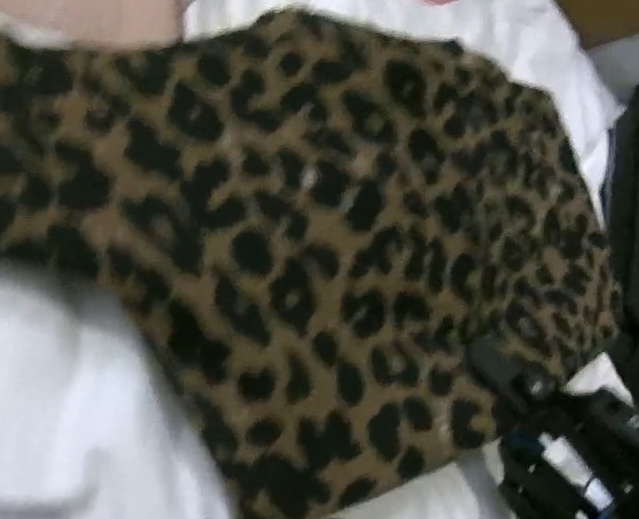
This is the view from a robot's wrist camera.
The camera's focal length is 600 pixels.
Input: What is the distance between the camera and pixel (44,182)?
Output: 172 mm
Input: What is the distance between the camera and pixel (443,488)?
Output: 286 mm
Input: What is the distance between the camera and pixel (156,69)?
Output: 213 mm
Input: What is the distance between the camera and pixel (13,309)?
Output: 180 mm
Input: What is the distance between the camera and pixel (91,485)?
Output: 181 mm
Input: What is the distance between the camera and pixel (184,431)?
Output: 206 mm
